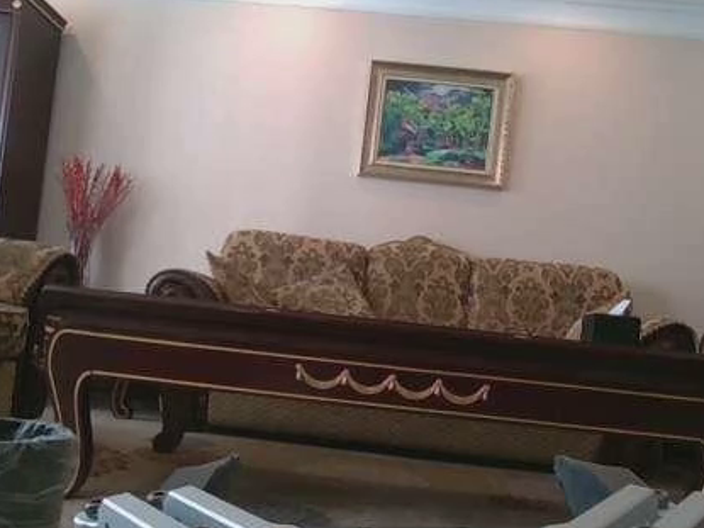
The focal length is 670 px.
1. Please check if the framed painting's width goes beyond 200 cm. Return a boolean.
false
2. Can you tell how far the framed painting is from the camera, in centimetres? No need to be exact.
370
